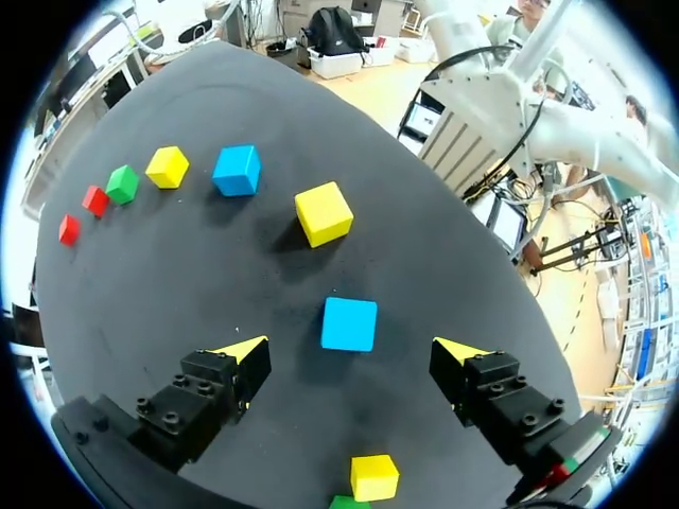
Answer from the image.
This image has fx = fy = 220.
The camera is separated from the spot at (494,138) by 31.3 centimeters.
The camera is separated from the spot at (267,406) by 13.0 centimeters.
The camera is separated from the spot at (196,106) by 19.4 centimeters.
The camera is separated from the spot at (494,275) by 18.0 centimeters.
